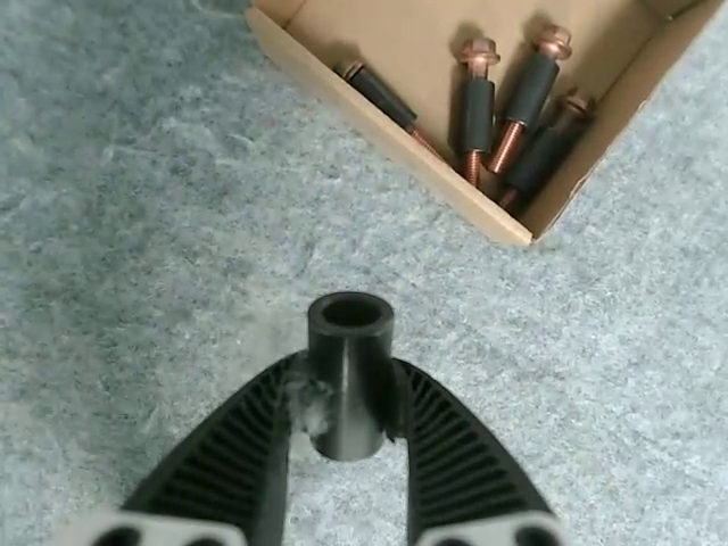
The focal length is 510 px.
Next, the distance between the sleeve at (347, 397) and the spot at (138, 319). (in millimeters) It's about 184 millimeters.
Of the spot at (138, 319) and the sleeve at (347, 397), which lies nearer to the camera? the sleeve at (347, 397)
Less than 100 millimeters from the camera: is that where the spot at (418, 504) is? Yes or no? Yes
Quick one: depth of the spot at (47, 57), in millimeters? Depth: 243 millimeters.
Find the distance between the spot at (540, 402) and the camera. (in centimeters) Estimated at 28.1 centimeters.
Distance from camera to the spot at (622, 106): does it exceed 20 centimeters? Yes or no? Yes
